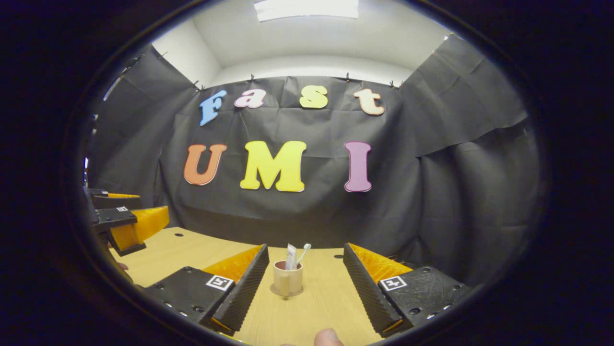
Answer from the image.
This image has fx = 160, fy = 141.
Estimate depth: the spot at <399, 251>. Use centimeters. Round it. Answer: 68
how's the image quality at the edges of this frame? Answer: The fisheye view leaves the corners and outer edges black.
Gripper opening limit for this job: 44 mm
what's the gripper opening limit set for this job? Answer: The gripper opening limit is 44 mm.
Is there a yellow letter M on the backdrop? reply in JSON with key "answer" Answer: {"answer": "yes"}
Say which is nearer to the lens: the cup @ <288, 278> or the spot at <211, 186>. Answer: cup @ <288, 278>
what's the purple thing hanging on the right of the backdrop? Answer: A letter I
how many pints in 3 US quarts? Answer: 6 pints
